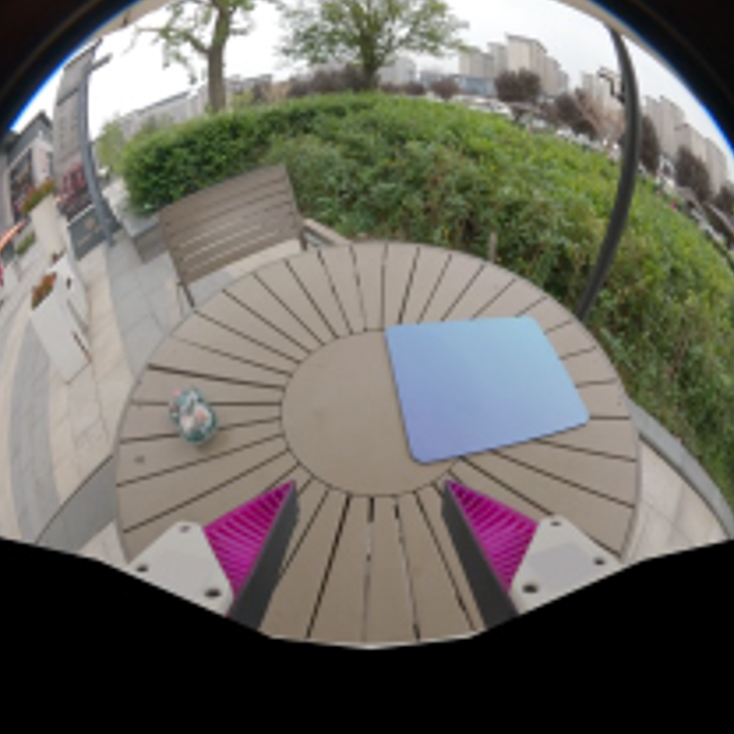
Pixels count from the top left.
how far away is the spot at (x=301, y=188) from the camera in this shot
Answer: 2276 mm.
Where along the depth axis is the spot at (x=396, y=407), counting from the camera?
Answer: 384 mm.
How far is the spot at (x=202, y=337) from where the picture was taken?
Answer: 480 mm.
